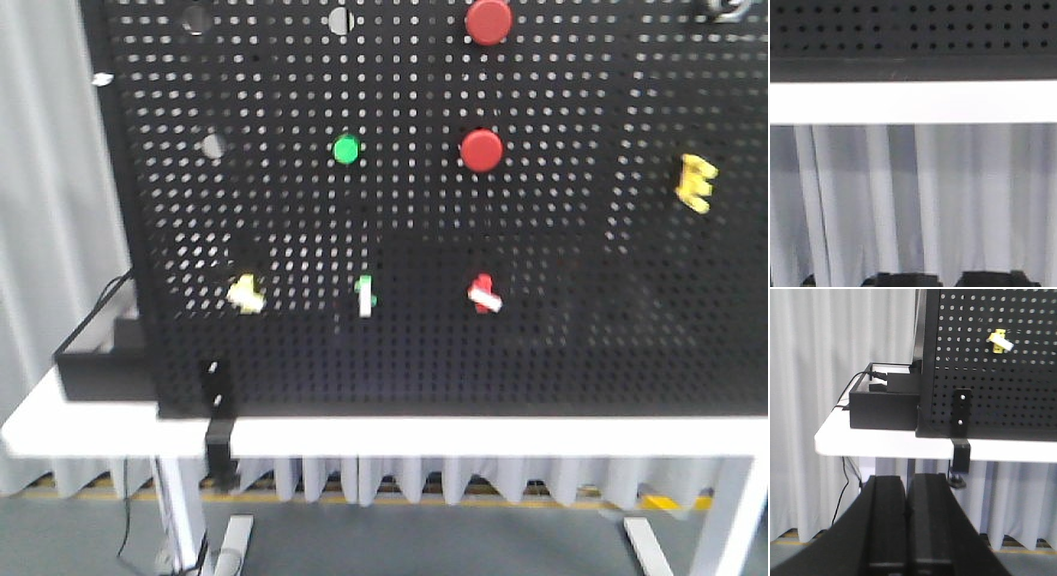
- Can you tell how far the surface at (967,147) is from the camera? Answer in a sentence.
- The depth is 4.4 feet.
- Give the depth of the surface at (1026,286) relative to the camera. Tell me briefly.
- Around 0.4 feet.
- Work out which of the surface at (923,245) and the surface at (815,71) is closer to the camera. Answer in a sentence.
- The surface at (815,71) is the nearer one.
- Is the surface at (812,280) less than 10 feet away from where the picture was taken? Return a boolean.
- true
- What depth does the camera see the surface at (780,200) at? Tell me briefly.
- Maybe 4.6 feet.
